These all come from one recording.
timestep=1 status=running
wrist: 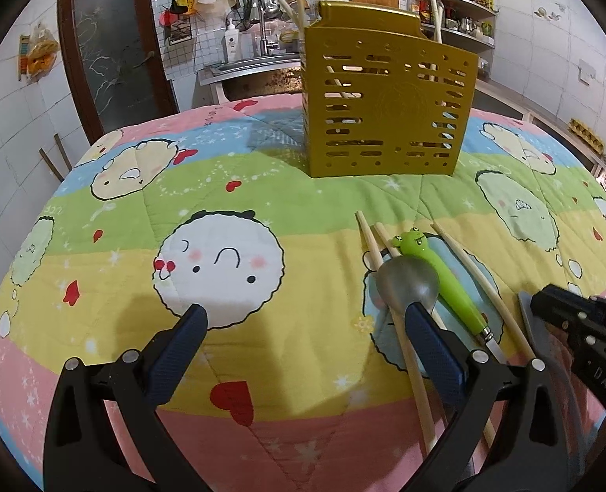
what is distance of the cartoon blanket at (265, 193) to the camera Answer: ~192 millimetres
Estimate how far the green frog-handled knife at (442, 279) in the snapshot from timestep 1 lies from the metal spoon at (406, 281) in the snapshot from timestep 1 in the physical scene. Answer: ~25 millimetres
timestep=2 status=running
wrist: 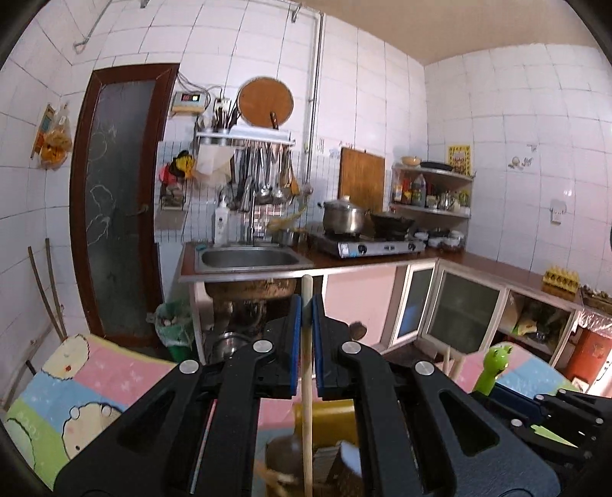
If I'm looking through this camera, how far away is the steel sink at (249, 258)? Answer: ~1088 millimetres
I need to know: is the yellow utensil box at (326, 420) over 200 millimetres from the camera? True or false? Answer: false
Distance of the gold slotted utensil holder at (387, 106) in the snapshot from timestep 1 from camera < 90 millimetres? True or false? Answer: false
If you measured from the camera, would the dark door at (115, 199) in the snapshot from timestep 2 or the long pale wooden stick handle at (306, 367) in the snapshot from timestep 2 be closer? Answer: the long pale wooden stick handle
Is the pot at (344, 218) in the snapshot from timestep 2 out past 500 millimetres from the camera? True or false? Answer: true
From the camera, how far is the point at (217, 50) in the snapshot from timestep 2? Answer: ~1051 millimetres
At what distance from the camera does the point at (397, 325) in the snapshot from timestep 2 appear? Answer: ~1374 millimetres
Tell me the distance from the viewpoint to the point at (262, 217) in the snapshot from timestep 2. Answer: ~1389 millimetres
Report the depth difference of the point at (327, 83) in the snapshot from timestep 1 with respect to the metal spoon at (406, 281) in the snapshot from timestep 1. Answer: ~23 millimetres
